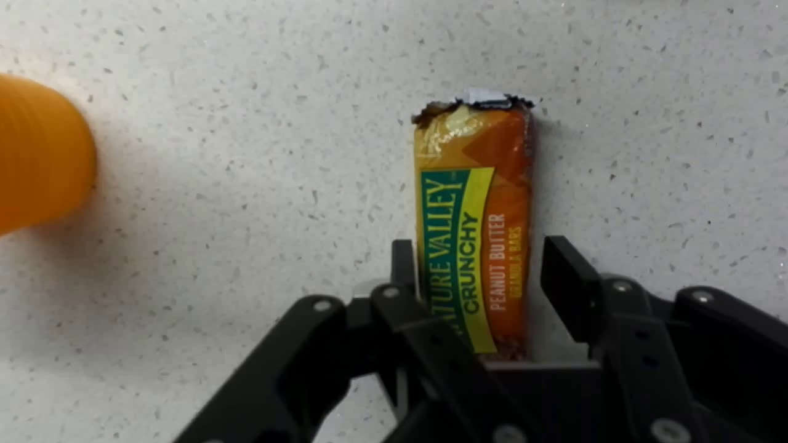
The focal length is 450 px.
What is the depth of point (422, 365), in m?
0.088
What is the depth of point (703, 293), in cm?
11.7
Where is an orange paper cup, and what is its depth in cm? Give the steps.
Pixel: (40, 154)
Opposite edges: (48, 87), (48, 222)
Size in pixels = 222 - 87 = 135 px
Actual size: about 5.2 cm
Depth = focal length * actual size / size in pixels = 450 * 5.2 / 135 = 17.3 cm
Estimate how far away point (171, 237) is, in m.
0.189
